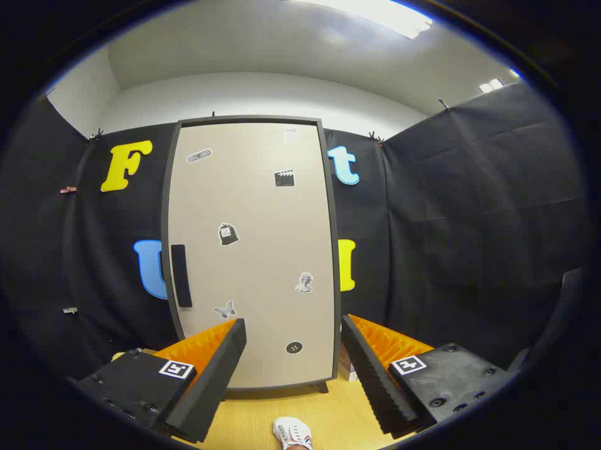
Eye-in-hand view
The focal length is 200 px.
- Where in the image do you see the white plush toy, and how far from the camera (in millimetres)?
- This image doesn't seem to have a white plush toy in it.
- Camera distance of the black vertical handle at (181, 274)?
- About 350 mm.
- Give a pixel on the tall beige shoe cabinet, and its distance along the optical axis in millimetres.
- (253, 250), 407 mm
